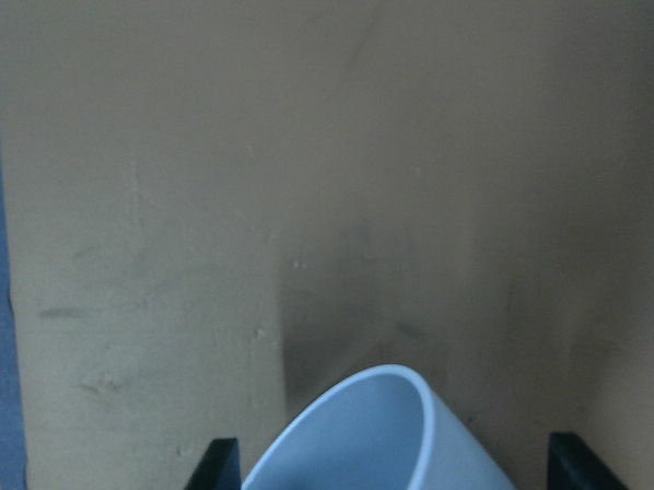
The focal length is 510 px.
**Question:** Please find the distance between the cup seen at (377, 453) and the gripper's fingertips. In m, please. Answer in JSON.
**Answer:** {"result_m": 0.007}

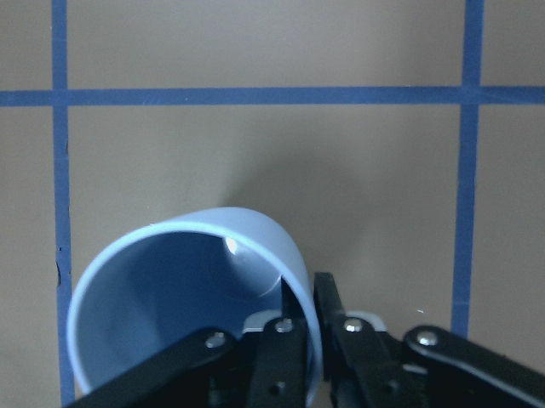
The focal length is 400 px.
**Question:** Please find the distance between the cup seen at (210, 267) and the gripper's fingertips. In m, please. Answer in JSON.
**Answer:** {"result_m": 0.088}

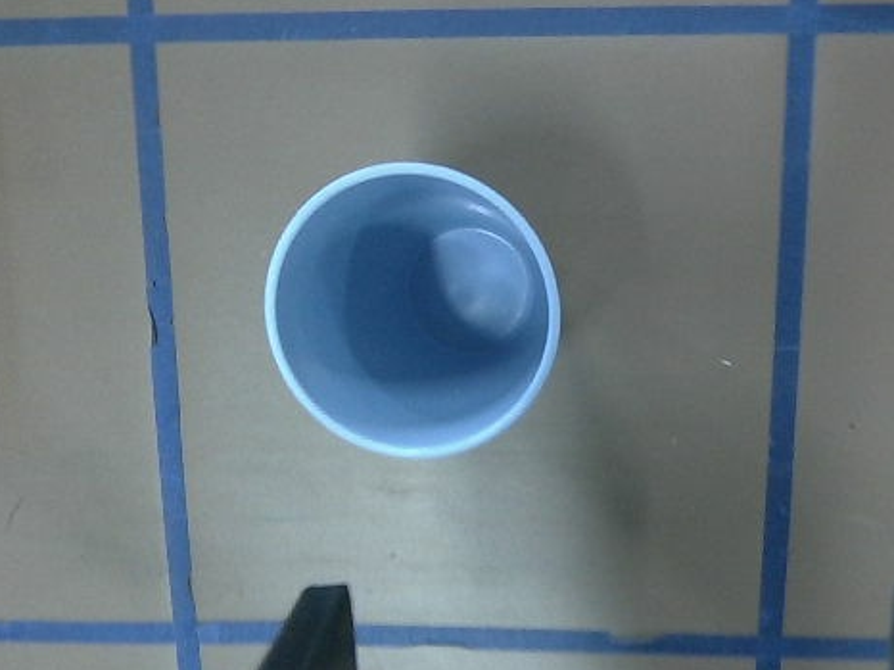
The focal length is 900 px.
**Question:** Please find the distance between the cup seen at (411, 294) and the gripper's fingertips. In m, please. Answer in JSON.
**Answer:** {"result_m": 0.205}

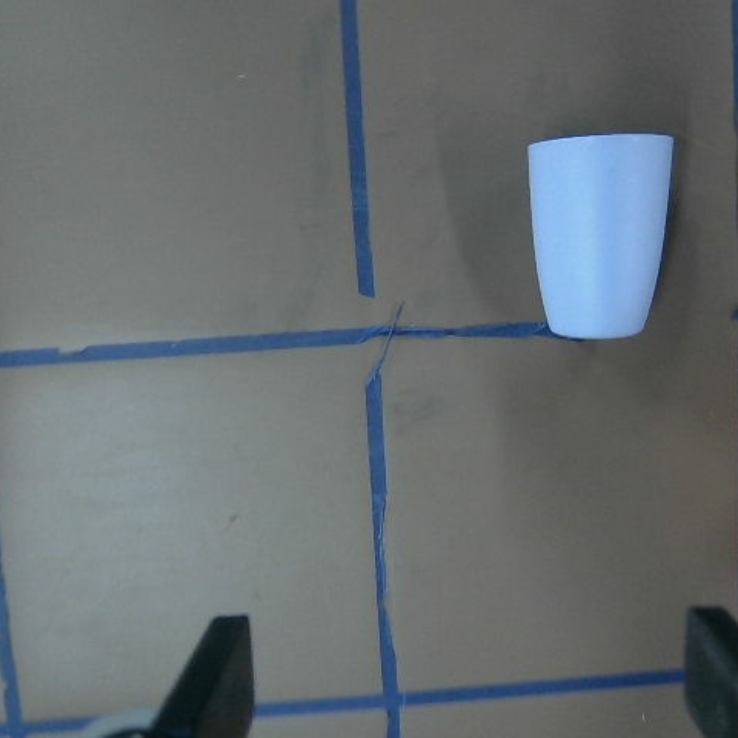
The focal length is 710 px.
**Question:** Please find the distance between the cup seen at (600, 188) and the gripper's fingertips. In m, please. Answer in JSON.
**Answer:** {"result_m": 0.275}

